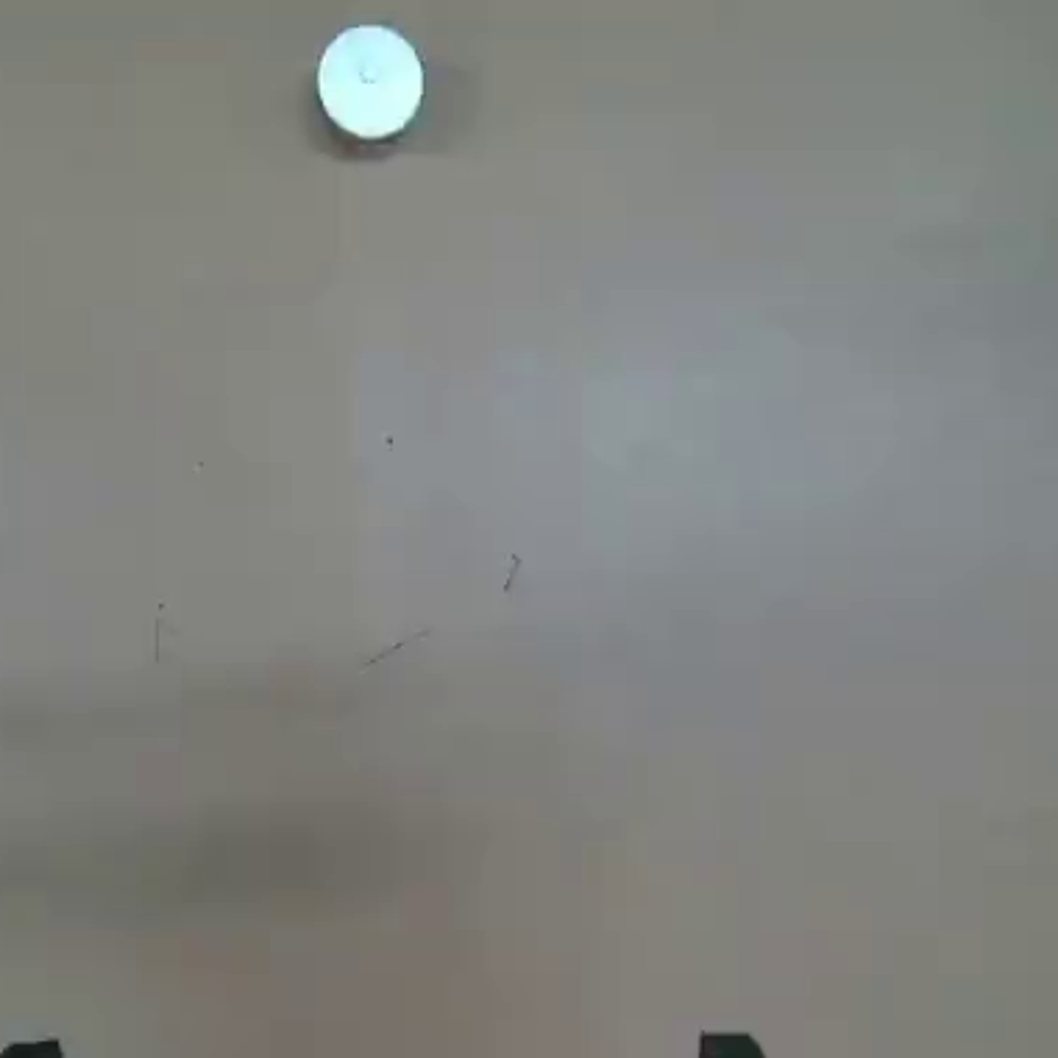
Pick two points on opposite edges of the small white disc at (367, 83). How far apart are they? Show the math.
Actual size ≈ 5.1 cm
Edges: (318, 83), (421, 83)
Size in the image = 421 - 318 = 103 px
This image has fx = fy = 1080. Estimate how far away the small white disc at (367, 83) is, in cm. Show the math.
Depth = focal length × actual size / size in the image = 1080 × 5.1 / 103 = 53.5 cm
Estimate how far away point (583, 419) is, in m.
0.58
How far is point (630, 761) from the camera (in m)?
0.60
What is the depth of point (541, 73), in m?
0.56
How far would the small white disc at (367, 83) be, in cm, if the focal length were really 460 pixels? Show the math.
Depth = focal length × actual size / size in the image = 460 × 5.1 / 103 = 22.8 cm
